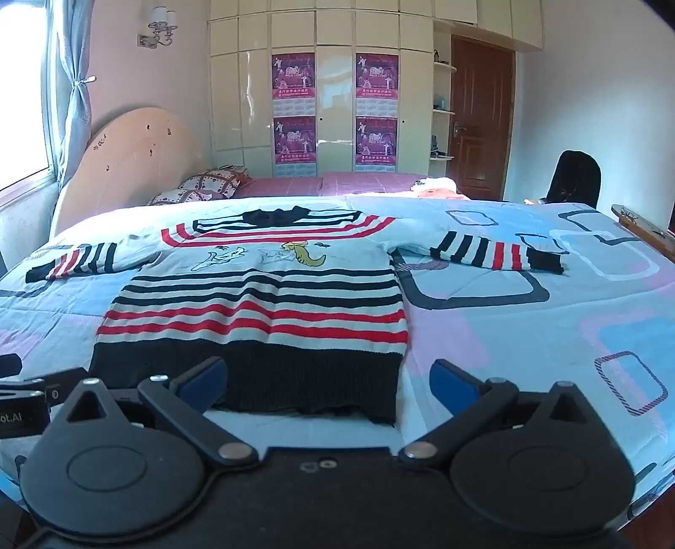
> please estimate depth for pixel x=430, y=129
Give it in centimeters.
I'd say 268.2 centimeters.
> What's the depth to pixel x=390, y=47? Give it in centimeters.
Approximately 222.6 centimeters.
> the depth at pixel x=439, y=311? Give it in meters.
Depth: 0.410 meters.
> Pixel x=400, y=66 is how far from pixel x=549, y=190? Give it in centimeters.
I'd say 184.6 centimeters.
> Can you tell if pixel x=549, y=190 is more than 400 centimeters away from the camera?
Nope
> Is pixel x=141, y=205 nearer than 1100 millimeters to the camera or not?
Nope
